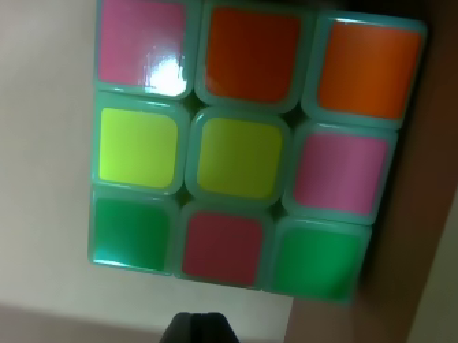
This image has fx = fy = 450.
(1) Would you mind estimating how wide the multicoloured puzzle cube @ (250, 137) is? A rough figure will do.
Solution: about 5 centimetres
